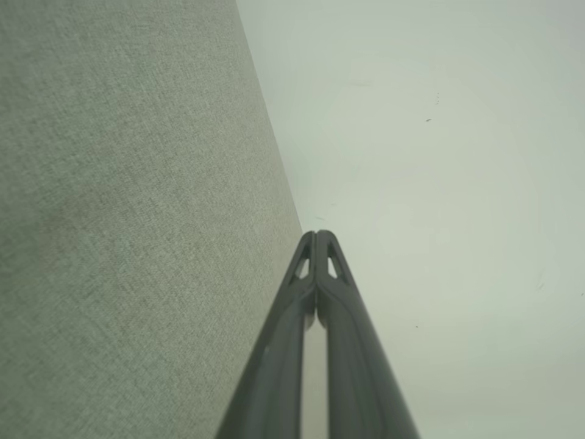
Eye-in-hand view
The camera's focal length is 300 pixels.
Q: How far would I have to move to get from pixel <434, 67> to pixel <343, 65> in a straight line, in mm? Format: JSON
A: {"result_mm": 132}
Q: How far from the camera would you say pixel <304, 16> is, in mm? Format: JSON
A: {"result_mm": 426}
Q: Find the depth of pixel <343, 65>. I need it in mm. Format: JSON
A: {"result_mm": 438}
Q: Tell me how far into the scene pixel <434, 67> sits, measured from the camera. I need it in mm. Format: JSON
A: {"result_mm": 420}
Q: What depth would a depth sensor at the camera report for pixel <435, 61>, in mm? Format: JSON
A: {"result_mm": 416}
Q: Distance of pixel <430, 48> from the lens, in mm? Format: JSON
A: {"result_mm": 409}
